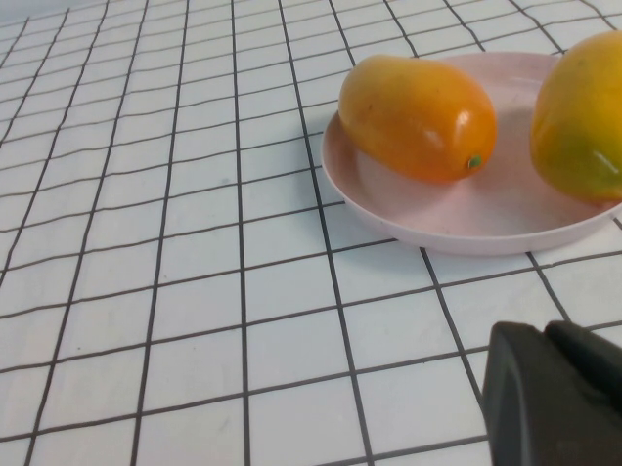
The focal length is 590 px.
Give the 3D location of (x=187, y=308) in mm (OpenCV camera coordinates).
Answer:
(-62, 38, 298)

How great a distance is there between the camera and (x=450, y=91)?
0.30 meters

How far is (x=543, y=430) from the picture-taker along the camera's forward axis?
71 millimetres

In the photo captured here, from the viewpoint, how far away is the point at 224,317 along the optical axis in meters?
0.29

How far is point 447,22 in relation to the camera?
0.49 m

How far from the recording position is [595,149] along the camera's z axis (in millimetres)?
265

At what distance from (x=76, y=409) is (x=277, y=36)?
0.37 m

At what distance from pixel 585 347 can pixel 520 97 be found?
1.035 ft

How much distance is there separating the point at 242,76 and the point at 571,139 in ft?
0.92

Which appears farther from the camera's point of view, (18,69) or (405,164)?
(18,69)

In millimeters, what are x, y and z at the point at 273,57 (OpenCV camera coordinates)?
(-31, -146, 494)

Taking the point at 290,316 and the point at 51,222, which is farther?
the point at 51,222

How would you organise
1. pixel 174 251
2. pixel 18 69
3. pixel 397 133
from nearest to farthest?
pixel 397 133, pixel 174 251, pixel 18 69

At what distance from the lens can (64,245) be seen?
35.4 centimetres

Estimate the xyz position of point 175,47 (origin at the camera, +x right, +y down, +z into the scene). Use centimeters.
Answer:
(-12.4, -17.1, 54.7)

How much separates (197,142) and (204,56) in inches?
5.48

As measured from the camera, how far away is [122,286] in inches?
12.52

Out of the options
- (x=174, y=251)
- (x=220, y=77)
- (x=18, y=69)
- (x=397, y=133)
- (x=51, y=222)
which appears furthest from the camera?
(x=18, y=69)

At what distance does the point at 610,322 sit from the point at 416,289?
0.08 metres

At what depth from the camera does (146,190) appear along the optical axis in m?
0.38

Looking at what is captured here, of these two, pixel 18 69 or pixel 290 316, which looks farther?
pixel 18 69

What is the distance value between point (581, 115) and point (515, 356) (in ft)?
0.69

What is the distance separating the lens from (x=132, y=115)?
1.514ft
